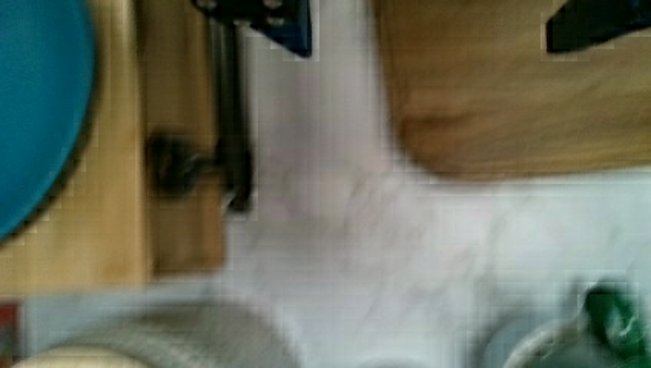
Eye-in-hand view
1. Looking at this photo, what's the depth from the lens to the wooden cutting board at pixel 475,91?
roughly 36.6 centimetres
